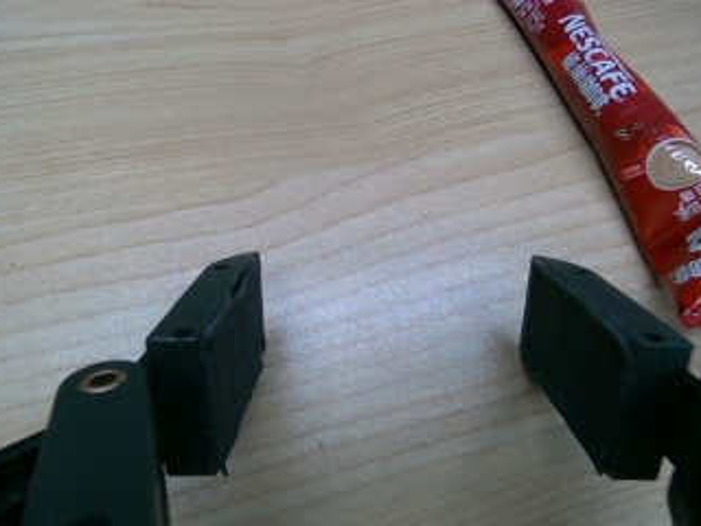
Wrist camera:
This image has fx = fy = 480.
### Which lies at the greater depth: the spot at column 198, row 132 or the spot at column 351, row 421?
The spot at column 198, row 132.

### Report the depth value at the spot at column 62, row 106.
0.147 m.

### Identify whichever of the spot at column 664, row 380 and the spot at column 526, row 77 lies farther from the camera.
The spot at column 526, row 77.

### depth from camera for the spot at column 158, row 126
0.143 m.

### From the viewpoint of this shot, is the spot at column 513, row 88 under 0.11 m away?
No.

